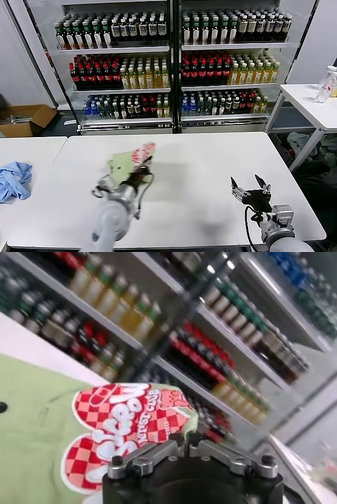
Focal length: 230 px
Comparing pixel <16, 363> with the shirt at <14, 437>, the object at greater depth is pixel <16, 363>.
In this image, the depth of pixel <161, 304> is roughly 1328 mm.
Pixel <183, 324> has a depth from the camera of 1097 mm.
Of pixel <163, 281> and pixel <44, 310>, the one farther from the camera is pixel <163, 281>.
From where the picture was taken, pixel <239, 304> is about 1246 mm away.
The shirt at <14, 437> and pixel <161, 304> are 1189 mm apart.
Pixel <320, 378> is at a depth of 1390 mm.
